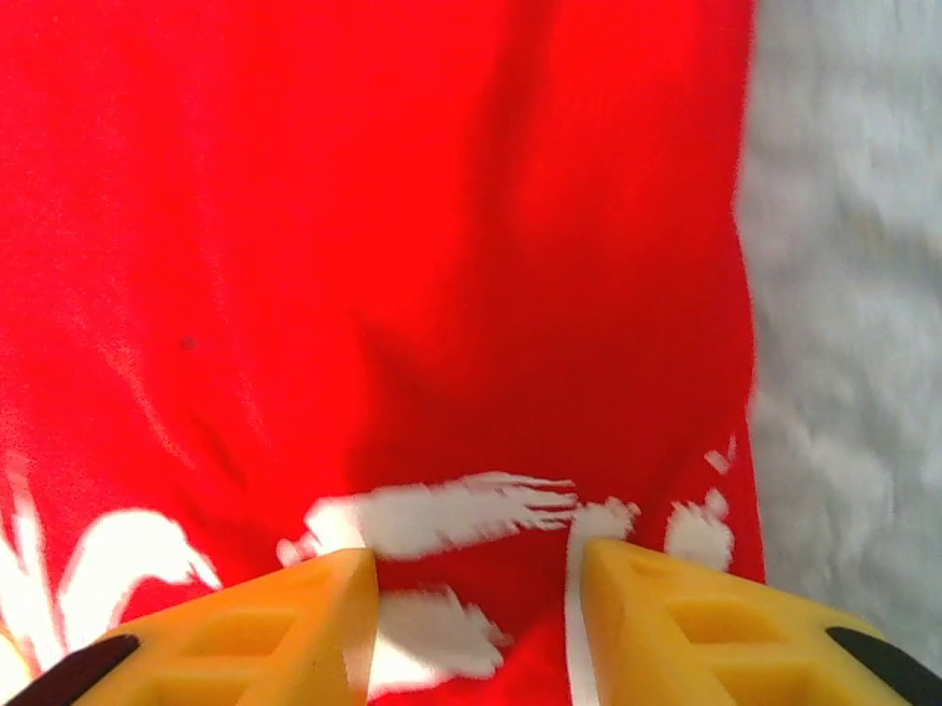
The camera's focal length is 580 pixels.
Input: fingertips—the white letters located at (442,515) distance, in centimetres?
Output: 1cm
